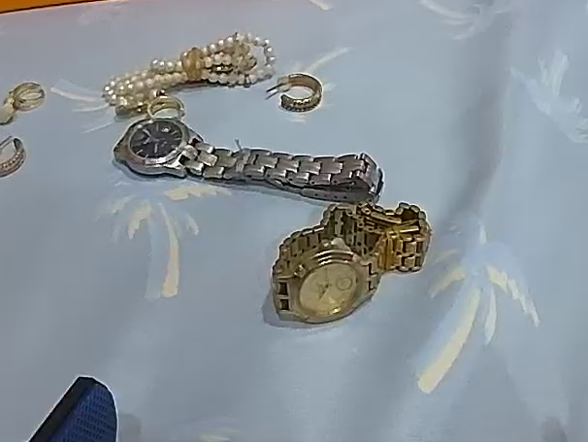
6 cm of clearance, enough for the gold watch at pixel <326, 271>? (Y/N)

Y

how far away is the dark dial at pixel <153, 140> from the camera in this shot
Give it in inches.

Close to 7.7 in.

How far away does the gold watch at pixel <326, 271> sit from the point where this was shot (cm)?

I'd say 15.1 cm.

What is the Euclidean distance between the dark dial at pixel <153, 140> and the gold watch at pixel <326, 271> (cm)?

Somewhere around 8.6 cm.

